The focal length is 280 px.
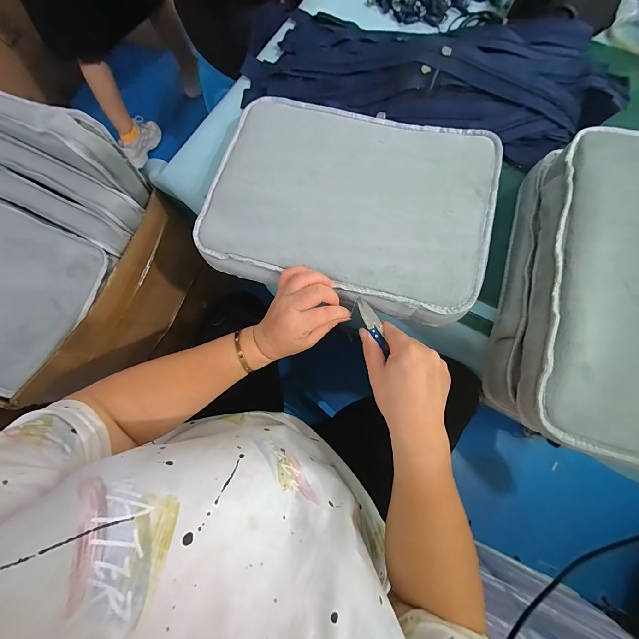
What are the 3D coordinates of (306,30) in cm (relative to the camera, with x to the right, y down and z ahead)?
(-2.2, -49.8, 48.9)

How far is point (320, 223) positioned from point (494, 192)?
0.224m

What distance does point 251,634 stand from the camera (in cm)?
17.7

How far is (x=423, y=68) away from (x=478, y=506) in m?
1.241

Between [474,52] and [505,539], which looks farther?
[505,539]

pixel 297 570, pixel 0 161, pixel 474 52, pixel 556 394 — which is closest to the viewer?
pixel 297 570

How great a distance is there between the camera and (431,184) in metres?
0.362

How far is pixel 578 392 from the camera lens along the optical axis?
0.854ft

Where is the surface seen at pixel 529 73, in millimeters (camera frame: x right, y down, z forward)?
(293, -345, 398)

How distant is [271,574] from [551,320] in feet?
1.083

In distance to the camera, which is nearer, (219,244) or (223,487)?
(223,487)

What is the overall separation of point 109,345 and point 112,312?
2.72 inches

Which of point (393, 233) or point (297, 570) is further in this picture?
point (393, 233)

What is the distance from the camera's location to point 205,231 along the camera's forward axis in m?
0.364

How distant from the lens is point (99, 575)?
158 mm

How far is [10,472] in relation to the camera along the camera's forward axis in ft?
0.640

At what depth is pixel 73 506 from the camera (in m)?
0.169

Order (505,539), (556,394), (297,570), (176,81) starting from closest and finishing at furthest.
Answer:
(297,570) < (556,394) < (505,539) < (176,81)

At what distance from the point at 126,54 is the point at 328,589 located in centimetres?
167.4

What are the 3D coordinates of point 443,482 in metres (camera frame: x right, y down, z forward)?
(0.118, 0.155, 0.271)

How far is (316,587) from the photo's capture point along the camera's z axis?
0.206 meters

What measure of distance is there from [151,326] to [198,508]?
0.470m

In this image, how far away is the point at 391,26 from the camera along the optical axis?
51.5cm
